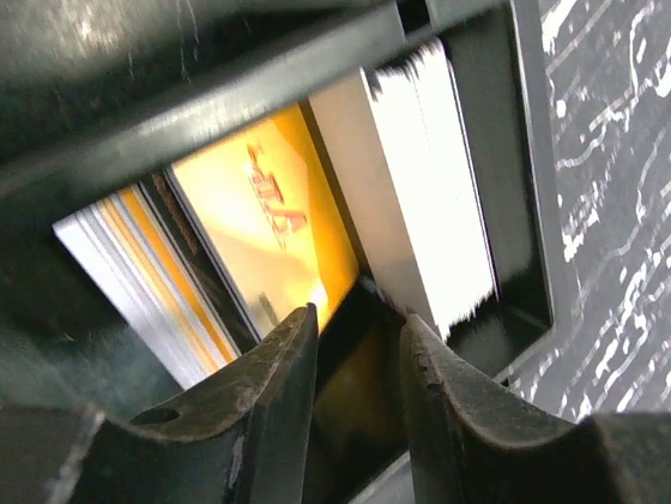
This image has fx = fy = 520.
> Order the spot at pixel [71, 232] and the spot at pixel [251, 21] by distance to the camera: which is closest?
spot at pixel [71, 232]
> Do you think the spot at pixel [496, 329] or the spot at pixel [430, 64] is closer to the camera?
spot at pixel [430, 64]
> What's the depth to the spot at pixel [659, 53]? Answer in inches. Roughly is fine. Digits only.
11
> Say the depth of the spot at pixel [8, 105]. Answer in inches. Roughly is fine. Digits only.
5
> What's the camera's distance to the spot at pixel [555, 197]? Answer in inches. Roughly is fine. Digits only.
5
